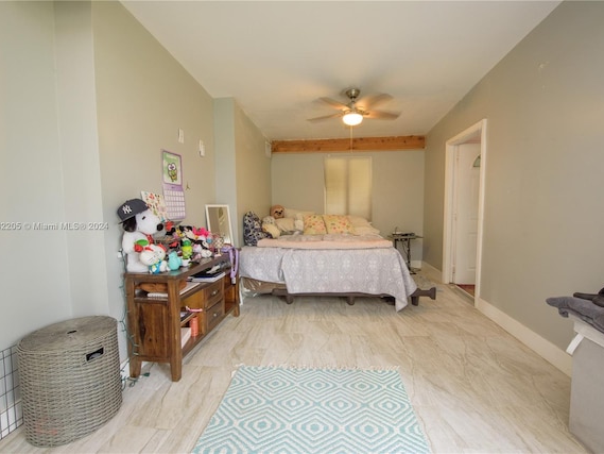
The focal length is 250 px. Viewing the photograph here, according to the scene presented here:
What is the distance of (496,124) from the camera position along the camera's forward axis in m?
2.29

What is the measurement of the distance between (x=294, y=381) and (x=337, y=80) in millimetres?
2690

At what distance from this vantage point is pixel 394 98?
9.76 feet

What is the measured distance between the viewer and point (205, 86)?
2.74 m

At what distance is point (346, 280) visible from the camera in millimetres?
2719

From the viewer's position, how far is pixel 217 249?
2285mm

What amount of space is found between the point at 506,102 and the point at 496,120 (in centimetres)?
18

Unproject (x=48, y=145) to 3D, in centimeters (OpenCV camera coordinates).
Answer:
(-143, -46, 148)

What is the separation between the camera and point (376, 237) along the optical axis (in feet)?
10.9

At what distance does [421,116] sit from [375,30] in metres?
2.11

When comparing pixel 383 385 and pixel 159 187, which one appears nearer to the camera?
pixel 383 385

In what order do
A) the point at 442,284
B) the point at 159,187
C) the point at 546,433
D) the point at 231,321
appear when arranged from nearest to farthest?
the point at 546,433 → the point at 159,187 → the point at 231,321 → the point at 442,284

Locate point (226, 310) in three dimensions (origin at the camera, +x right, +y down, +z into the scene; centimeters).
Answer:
(-71, 80, 242)

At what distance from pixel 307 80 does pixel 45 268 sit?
2.53 m

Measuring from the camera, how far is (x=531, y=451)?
110cm

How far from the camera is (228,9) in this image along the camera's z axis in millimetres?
1660

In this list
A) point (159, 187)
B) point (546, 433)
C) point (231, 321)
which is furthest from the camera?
point (231, 321)

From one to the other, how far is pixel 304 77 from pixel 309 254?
183 cm

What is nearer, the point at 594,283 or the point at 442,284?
the point at 594,283

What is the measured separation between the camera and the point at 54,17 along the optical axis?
1.50m

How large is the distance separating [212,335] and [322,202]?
334 centimetres

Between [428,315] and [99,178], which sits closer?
[99,178]

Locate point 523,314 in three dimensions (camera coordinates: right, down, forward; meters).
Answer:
(1.81, 0.71, 1.95)
